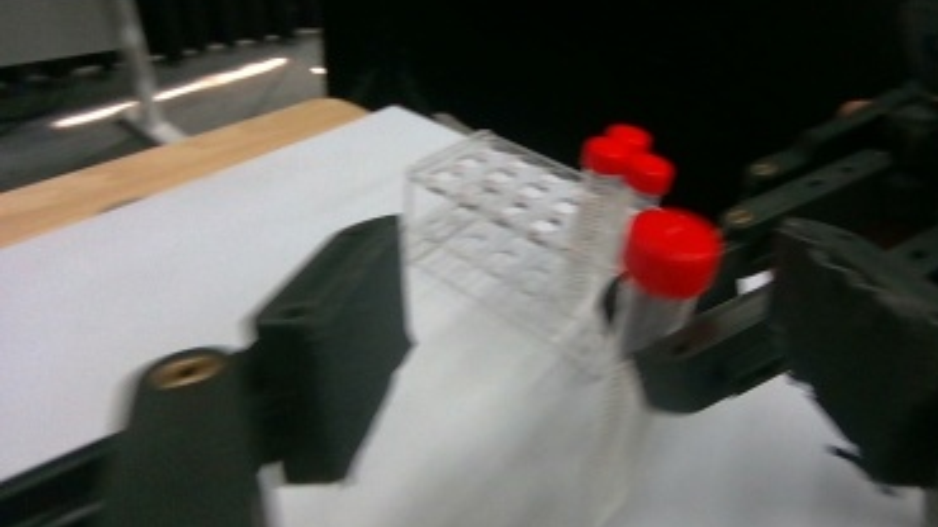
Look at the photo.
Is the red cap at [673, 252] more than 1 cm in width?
Yes.
